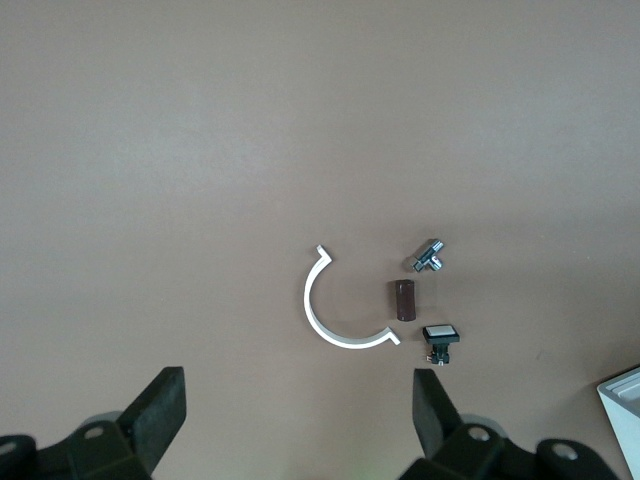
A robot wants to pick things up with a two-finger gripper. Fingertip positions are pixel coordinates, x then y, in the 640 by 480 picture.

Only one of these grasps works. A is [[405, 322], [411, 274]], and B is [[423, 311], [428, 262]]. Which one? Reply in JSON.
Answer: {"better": "A", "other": "misses"}

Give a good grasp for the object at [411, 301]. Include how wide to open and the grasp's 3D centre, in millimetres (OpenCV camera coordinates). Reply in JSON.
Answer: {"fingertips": [[388, 299], [418, 297]], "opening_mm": 48, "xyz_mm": [129, 87, 618]}

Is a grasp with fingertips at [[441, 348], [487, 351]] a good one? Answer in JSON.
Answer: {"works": false, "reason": "finger_hits_object"}

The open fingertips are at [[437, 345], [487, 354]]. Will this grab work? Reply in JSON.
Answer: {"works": false, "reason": "finger_hits_object"}

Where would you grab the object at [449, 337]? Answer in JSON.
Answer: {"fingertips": [[414, 334], [461, 338]]}

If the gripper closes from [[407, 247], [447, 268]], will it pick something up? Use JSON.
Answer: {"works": true}

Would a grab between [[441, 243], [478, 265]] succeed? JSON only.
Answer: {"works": false, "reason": "finger_hits_object"}

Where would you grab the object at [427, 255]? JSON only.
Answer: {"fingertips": [[417, 245], [441, 270]]}

